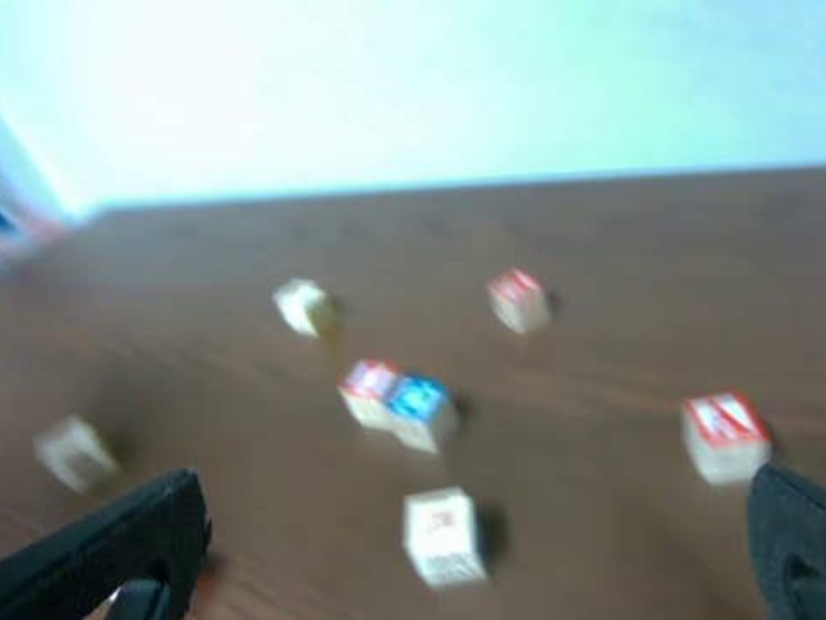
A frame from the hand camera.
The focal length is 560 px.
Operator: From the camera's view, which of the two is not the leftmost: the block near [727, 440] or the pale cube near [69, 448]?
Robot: the block
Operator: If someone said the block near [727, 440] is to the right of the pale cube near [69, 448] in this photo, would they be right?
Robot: yes
